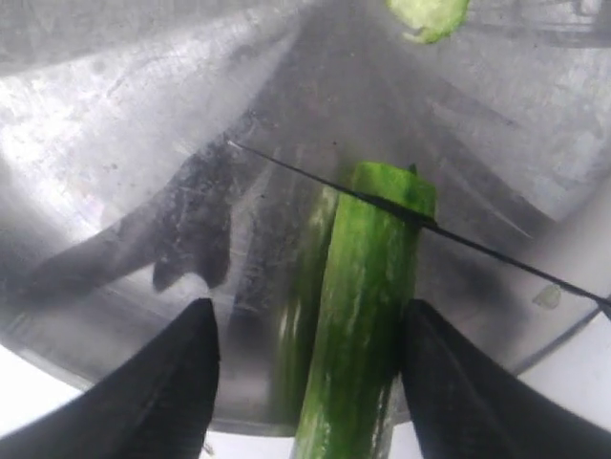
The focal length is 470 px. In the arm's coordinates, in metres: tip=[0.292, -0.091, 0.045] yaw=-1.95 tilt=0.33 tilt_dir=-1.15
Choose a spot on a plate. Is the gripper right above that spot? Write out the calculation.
Plate: at (124, 124)
Spot straight below the gripper: (298, 314)
Gap right in the image: about -0.044 m
Gap up in the image: about 0.052 m
Image right, in the arm's axes = (cos(yaw), sin(yaw)) = (cos(-1.95), sin(-1.95)) = (-0.370, -0.929)
Image up, in the arm's axes = (-sin(yaw), cos(yaw)) = (0.929, -0.370)
Move = gap right * image right + gap up * image up = -0.044 * (-0.370, -0.929) + 0.052 * (0.929, -0.370) = (0.065, 0.022) m
Target = tip + move = (0.292, -0.091) + (0.065, 0.022) = (0.357, -0.069) m
Length of the move = sqrt(0.065^2 + 0.022^2) = 0.069 m
Lined up (within 0.02 m)? 0.069 >= 0.02, so no
